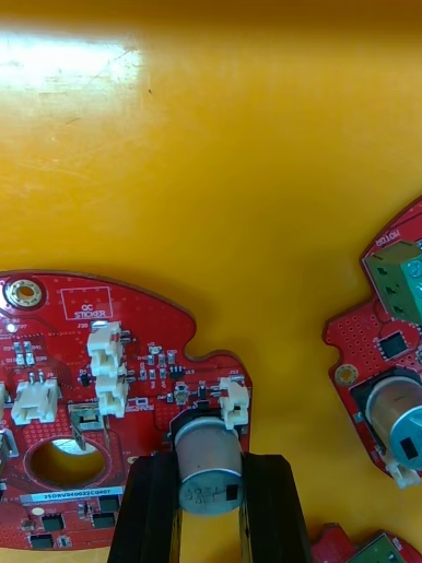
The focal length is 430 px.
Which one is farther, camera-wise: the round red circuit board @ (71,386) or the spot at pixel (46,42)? Probably the round red circuit board @ (71,386).
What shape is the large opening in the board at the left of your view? The opening is roughly oval.
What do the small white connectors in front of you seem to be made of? They seem to be made of plastic.
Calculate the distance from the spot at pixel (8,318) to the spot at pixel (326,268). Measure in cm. Just about 7.5 centimeters.
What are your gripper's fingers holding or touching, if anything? My black fingers are on either side of a silver cylindrical component on a red circuit board.
